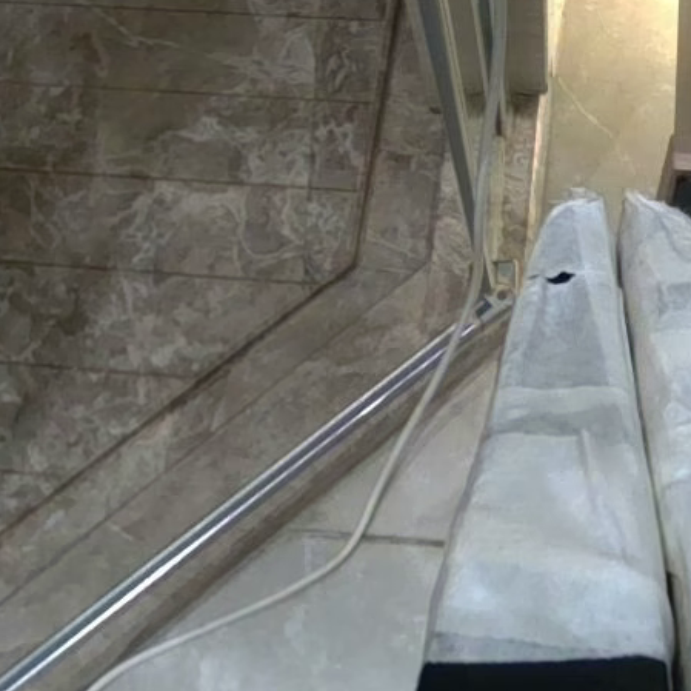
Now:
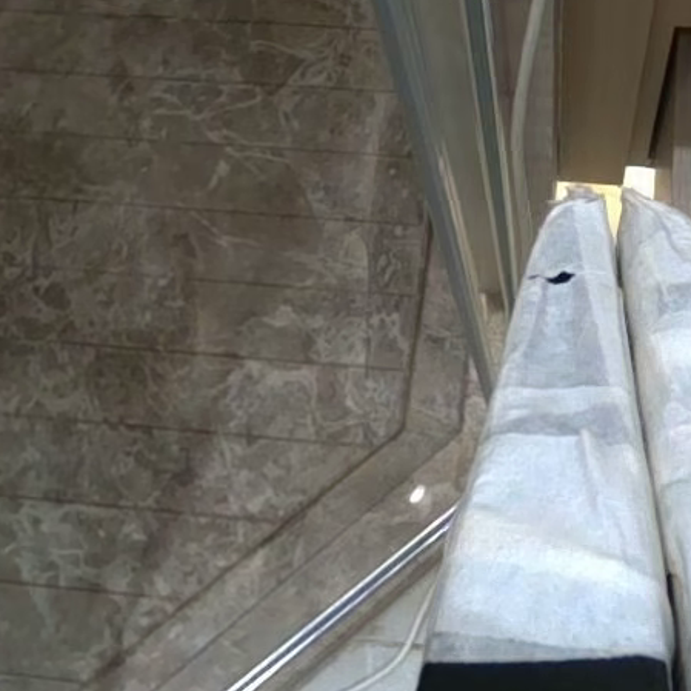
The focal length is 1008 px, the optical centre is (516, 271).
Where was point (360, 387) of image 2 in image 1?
[301, 211]
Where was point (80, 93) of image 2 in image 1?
out of view
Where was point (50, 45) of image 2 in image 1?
out of view
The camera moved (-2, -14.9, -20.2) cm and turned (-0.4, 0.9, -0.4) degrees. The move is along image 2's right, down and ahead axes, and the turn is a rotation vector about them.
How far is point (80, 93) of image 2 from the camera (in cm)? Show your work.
Same point in image 1: out of view, so can't triangulate
Depth by eye ≈ 100.6 cm
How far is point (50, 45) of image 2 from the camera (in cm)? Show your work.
Same point in image 1: out of view, so can't triangulate
Depth by eye ≈ 102.6 cm
